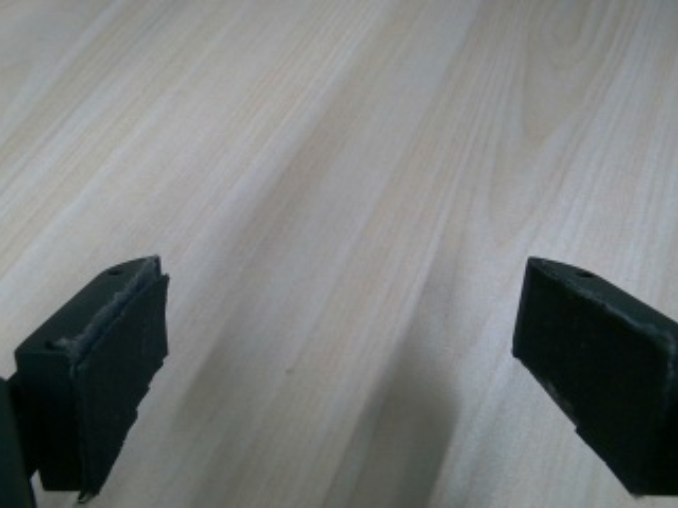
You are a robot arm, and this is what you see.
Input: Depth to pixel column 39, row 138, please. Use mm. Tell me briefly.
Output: The distance from the camera to pixel column 39, row 138 is 138 millimetres.
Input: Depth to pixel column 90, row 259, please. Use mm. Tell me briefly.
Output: The distance from the camera to pixel column 90, row 259 is 124 millimetres.
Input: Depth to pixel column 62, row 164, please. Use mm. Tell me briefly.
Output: The distance from the camera to pixel column 62, row 164 is 135 millimetres.
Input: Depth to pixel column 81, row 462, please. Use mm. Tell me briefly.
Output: The distance from the camera to pixel column 81, row 462 is 61 millimetres.
